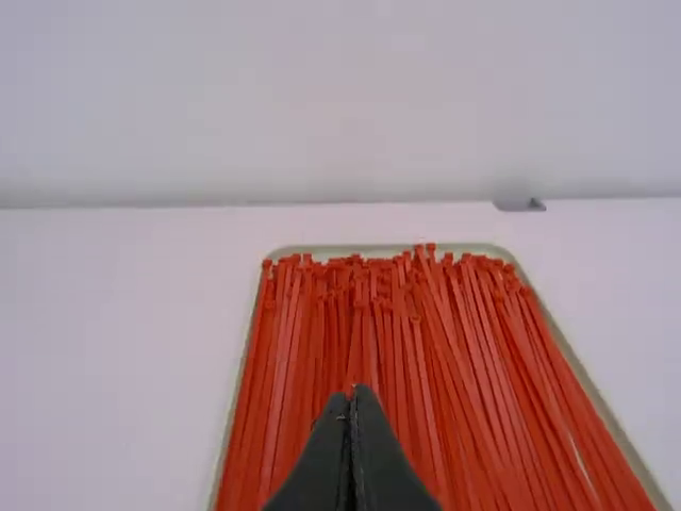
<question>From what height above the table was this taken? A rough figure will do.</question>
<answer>~25cm</answer>
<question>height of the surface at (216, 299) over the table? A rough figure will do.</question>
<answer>~0cm</answer>
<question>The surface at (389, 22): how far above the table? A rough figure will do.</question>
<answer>~21cm</answer>
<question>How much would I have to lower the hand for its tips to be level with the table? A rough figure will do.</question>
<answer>~17cm</answer>
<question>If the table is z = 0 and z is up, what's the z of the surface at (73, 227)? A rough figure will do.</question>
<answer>~0cm</answer>
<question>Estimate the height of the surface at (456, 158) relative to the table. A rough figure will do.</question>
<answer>~5cm</answer>
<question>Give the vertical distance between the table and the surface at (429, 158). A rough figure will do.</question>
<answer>~5cm</answer>
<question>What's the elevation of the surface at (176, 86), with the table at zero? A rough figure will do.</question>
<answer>~14cm</answer>
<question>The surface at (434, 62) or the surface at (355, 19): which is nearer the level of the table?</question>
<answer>the surface at (434, 62)</answer>
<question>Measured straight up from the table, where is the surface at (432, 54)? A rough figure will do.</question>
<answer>~18cm</answer>
